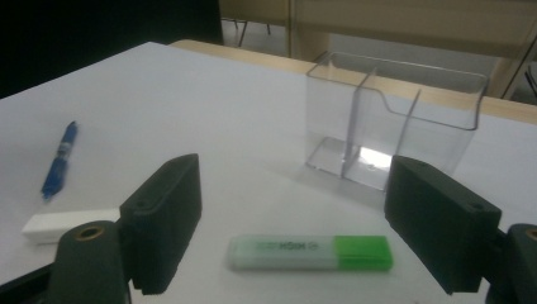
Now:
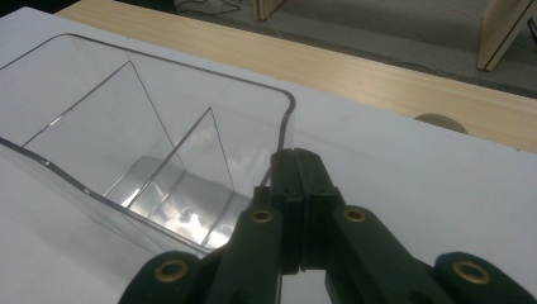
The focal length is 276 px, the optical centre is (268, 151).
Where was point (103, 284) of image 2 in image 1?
[208, 138]
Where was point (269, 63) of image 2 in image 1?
[295, 71]
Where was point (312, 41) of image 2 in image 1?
hidden
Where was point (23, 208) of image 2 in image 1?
[166, 115]
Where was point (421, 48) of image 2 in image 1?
hidden
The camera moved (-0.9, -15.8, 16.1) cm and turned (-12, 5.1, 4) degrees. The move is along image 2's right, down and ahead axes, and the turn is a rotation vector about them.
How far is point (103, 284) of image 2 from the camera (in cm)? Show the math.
Match in image 1: (208, 138)
Lens distortion: small
Without the rotation = (208, 138) rotated by (12, -5.1, -4) degrees = (176, 83)
Disparity in y = 83 − 284 = -201 px
Pixels from centre = 83 − 151 = -68 px
Depth = (focal length × move down − pixels from centre × move ahead) / disparity = (276 × (-15.8) − (-68) × 16.1) / (-201) = (-4360.8 − (-1094.8)) / (-201) = -3266 / (-201) = 16.2 cm
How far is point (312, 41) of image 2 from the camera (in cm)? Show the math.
Match in image 1: hidden, so can't triangulate
Depth by eye ≈ 152.8 cm
